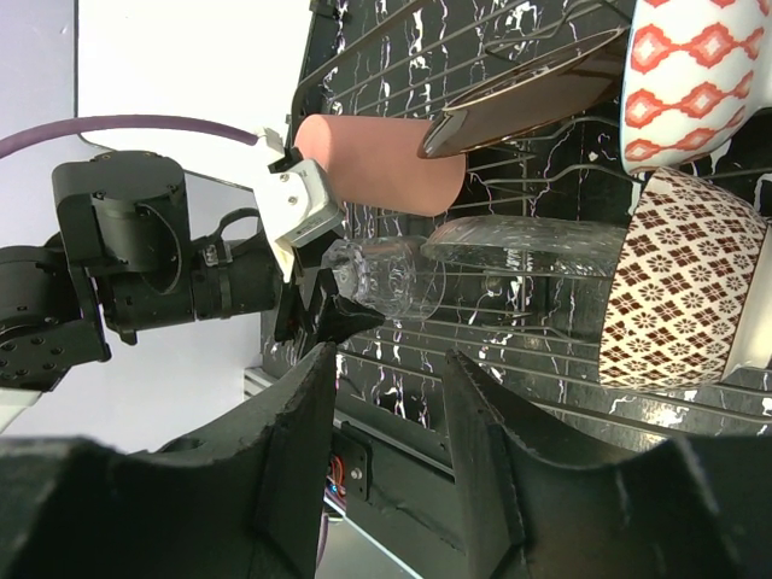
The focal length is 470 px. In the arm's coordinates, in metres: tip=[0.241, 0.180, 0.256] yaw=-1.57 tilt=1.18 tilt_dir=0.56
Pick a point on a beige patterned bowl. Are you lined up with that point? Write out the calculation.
Beige patterned bowl: pixel (688, 320)
Spot straight below the gripper: (694, 329)
Gap right in the picture ≈ 0.041 m
Gap up in the picture ≈ 0.009 m
Picture right, in the arm's axes = (cos(yaw), sin(yaw)) = (cos(-1.57), sin(-1.57)) = (0.001, -1.000)
Picture up, in the arm's axes = (-sin(yaw), cos(yaw)) = (1.000, 0.001)
Move = gap right * picture right + gap up * picture up = 0.041 * (0.001, -1.000) + 0.009 * (1.000, 0.001) = (0.009, -0.041) m
Target = tip + move = (0.241, 0.180) + (0.009, -0.041) = (0.250, 0.139) m
Length of the move = sqrt(0.009^2 + (-0.041)^2) = 0.042 m
Lined up (within 0.02 m)? 0.042 >= 0.02, so no
